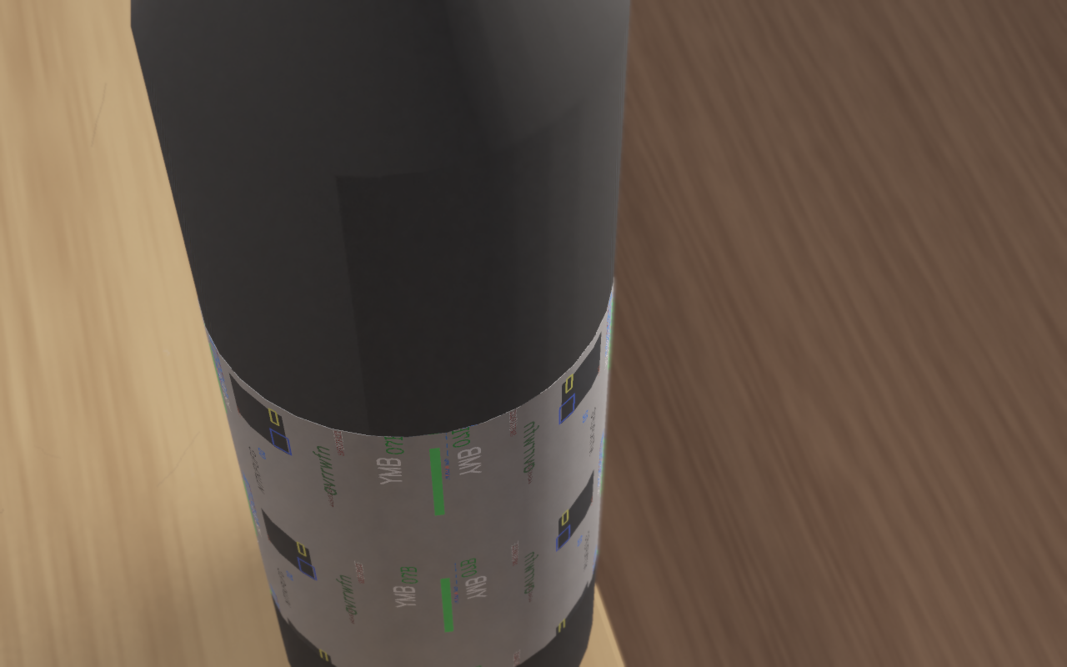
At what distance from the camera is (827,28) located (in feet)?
5.88

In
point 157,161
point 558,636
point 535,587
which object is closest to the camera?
point 535,587

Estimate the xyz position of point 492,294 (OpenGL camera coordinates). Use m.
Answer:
(-0.007, 0.007, -0.321)

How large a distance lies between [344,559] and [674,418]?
3.704 ft

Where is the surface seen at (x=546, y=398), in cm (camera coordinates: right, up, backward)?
(0.3, -1.3, -36.0)

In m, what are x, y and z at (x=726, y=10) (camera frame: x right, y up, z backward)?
(0.196, 0.327, -1.806)

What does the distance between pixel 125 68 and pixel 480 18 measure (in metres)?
0.37

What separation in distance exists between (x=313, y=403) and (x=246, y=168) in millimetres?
66

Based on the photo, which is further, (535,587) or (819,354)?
(819,354)

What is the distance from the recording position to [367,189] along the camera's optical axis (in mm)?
291

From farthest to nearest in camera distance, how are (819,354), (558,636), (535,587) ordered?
(819,354) > (558,636) > (535,587)

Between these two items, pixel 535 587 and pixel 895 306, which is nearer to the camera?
pixel 535 587

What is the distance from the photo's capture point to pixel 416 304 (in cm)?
31.7

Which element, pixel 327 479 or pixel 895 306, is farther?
pixel 895 306

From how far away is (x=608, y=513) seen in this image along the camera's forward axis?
145.8cm

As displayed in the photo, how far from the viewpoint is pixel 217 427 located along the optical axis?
53.7 cm

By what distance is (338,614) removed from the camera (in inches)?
16.56

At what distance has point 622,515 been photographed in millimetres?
1456

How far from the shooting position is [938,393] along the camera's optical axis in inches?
60.18

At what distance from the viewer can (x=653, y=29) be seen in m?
1.79

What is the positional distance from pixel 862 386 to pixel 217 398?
3.477 feet

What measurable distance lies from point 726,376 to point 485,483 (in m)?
1.18
